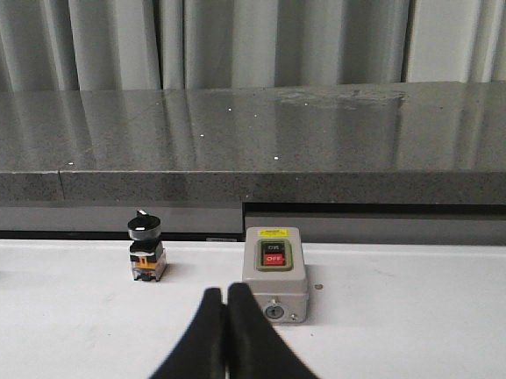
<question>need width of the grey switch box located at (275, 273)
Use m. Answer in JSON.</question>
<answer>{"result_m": 0.056}</answer>
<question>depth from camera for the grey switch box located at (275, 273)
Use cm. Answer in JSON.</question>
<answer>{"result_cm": 38.6}</answer>
